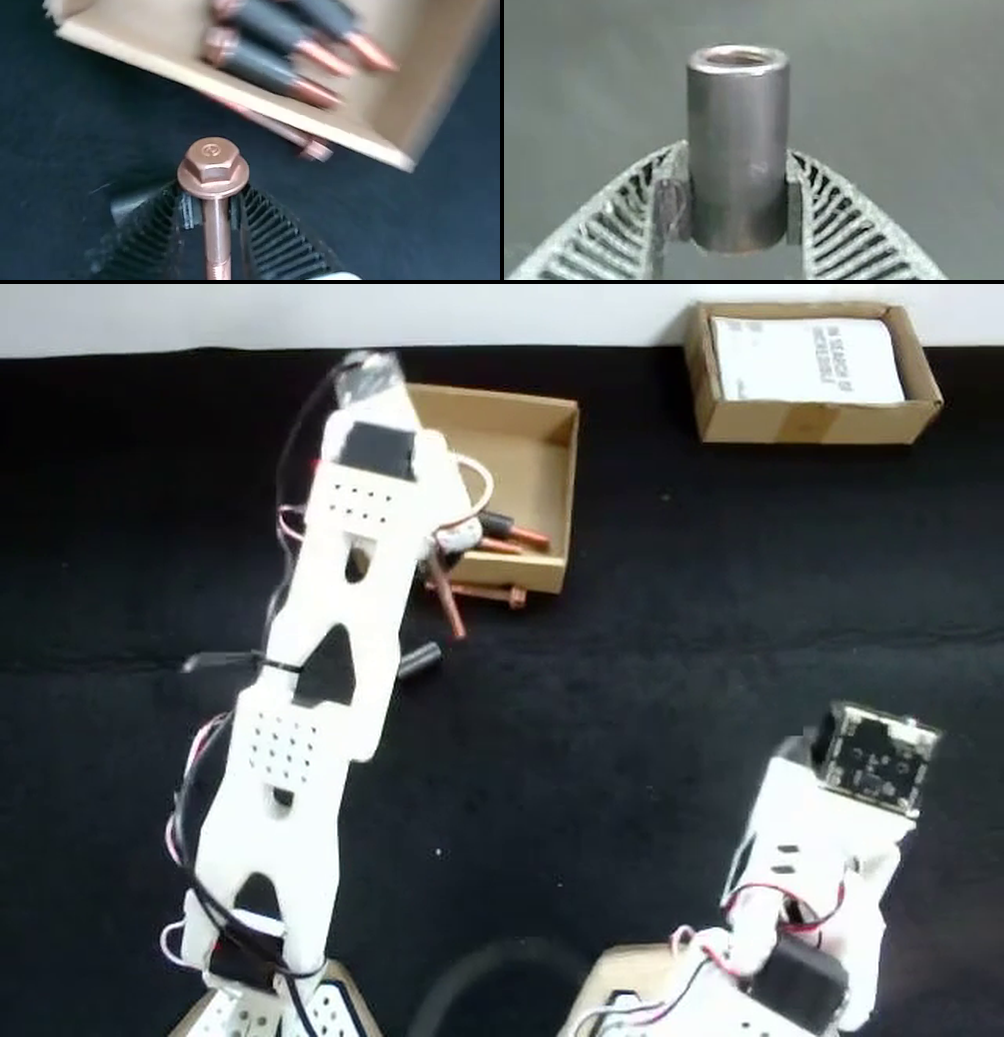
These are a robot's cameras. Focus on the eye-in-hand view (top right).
Query: I'd like the real length of the dark sleeve at (738, 132), please.
Options: 20 millimetres | 41 millimetres
Result: 41 millimetres
Query: I'd like to know the width of the dark sleeve at (738, 132). I need it in millimeters.
Result: 19 millimetres.
